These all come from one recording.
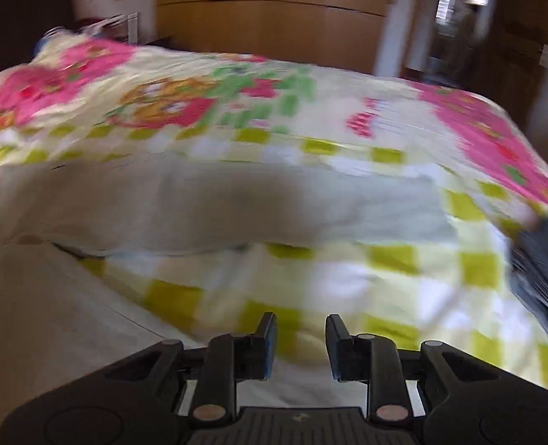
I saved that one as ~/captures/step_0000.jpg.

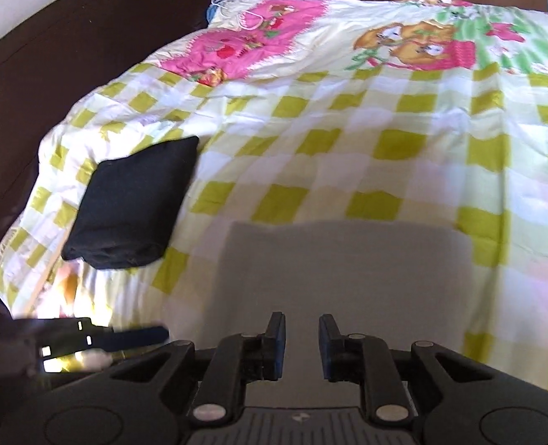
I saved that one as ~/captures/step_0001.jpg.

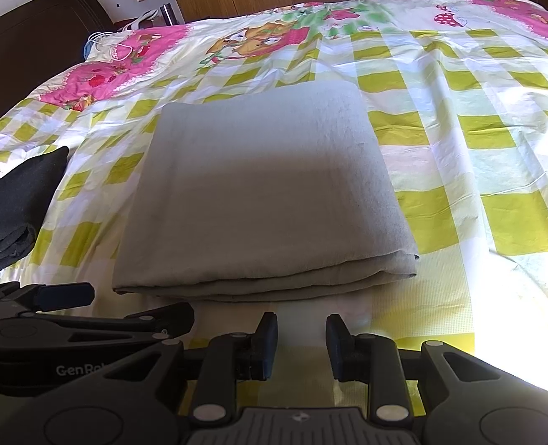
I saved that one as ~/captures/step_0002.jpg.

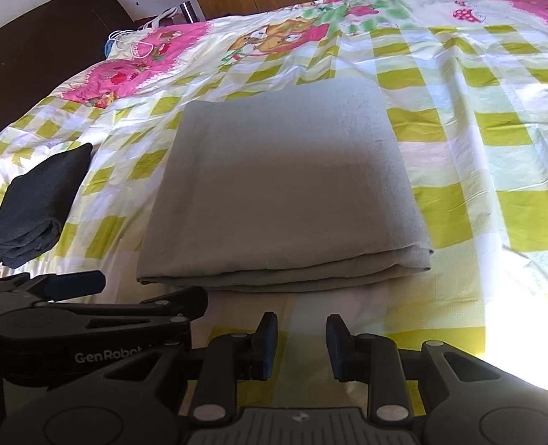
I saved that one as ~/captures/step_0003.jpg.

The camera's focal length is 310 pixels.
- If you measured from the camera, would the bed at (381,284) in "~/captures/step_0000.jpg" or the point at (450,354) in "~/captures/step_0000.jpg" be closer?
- The point at (450,354) in "~/captures/step_0000.jpg"
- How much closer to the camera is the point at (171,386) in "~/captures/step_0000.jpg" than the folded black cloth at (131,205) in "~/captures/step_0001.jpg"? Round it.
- 13 in
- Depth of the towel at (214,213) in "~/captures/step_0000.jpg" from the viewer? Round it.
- Approximately 15 in
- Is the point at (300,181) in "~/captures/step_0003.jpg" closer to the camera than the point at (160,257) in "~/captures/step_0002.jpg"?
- No
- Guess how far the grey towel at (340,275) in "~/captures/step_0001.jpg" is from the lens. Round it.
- Approximately 10 in
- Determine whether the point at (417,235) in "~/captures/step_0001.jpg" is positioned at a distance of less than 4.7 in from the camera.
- No
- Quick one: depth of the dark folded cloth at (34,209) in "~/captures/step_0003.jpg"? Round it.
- Approximately 15 in
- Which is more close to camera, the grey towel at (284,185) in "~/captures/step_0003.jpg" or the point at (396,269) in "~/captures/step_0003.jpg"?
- The point at (396,269) in "~/captures/step_0003.jpg"
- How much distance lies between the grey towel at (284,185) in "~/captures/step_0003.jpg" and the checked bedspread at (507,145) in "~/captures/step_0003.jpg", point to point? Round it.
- Approximately 8 in
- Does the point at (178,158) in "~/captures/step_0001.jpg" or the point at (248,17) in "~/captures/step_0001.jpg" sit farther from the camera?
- The point at (248,17) in "~/captures/step_0001.jpg"
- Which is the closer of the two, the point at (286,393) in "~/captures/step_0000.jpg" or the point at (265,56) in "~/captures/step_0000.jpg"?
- The point at (286,393) in "~/captures/step_0000.jpg"
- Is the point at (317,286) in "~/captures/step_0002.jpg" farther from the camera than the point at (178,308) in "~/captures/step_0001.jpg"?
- No
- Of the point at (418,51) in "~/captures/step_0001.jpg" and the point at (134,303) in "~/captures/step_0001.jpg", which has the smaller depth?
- The point at (134,303) in "~/captures/step_0001.jpg"
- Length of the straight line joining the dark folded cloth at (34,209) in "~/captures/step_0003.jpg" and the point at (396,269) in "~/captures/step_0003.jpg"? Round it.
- Approximately 20 in
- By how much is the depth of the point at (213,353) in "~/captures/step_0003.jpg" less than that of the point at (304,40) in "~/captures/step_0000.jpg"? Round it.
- 71 in
